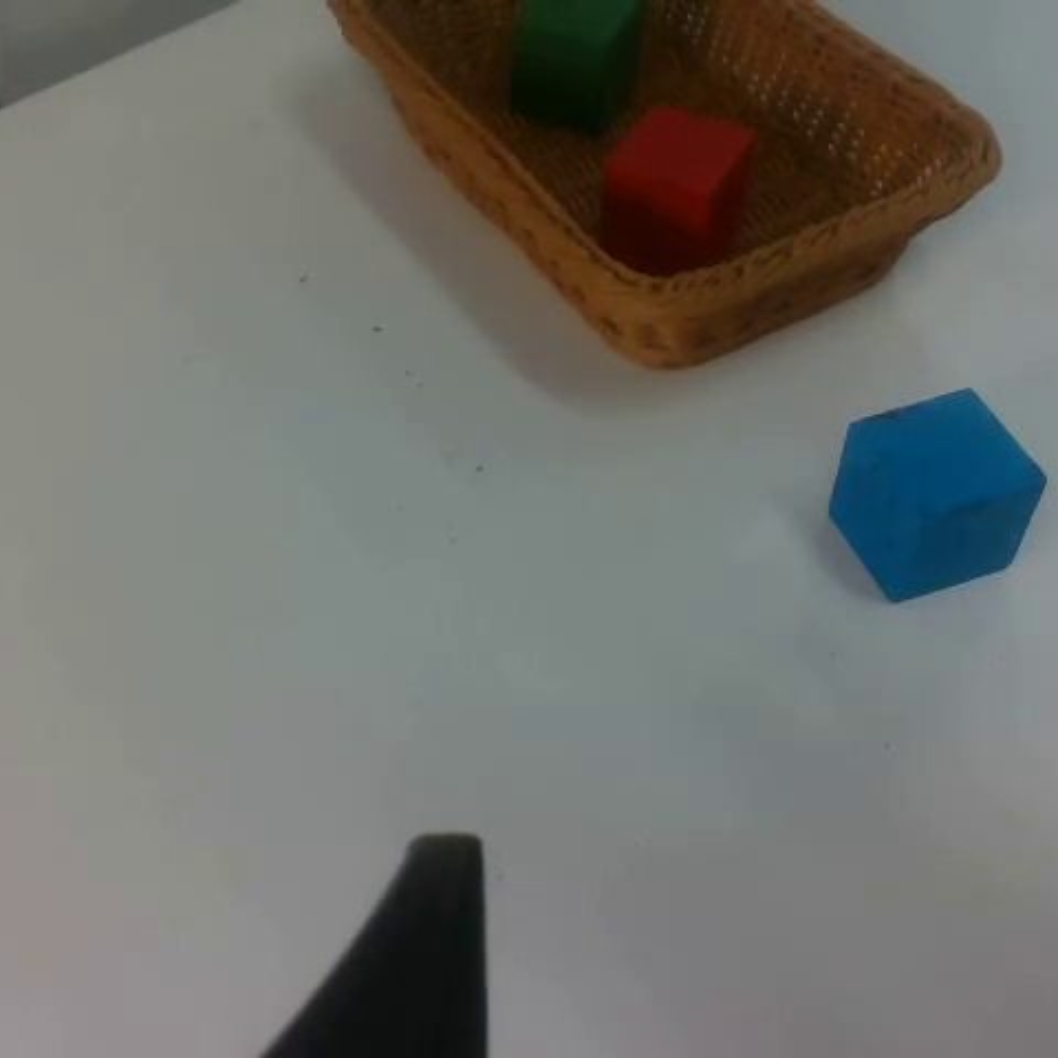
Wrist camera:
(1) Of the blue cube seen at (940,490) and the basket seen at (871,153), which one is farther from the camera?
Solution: Farther: the basket
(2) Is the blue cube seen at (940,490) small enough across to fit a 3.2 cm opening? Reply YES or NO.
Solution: NO
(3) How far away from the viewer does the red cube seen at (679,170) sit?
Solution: About 56.2 cm from the camera.
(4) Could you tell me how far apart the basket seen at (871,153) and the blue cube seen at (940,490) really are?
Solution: roughly 22.2 cm
